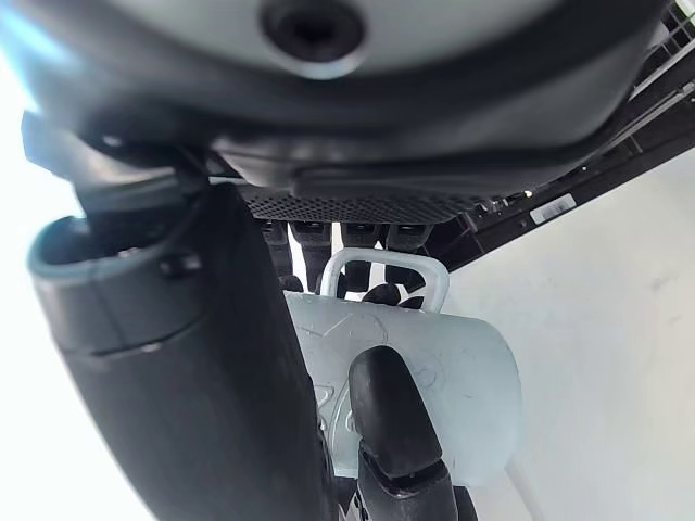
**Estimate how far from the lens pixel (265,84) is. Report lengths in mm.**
43 mm

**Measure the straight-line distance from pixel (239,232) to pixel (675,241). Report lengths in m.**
0.484 m

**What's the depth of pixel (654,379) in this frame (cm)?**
32.4 cm

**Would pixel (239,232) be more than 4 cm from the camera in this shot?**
yes

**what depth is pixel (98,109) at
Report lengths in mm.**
44 mm

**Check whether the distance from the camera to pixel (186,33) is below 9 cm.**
yes

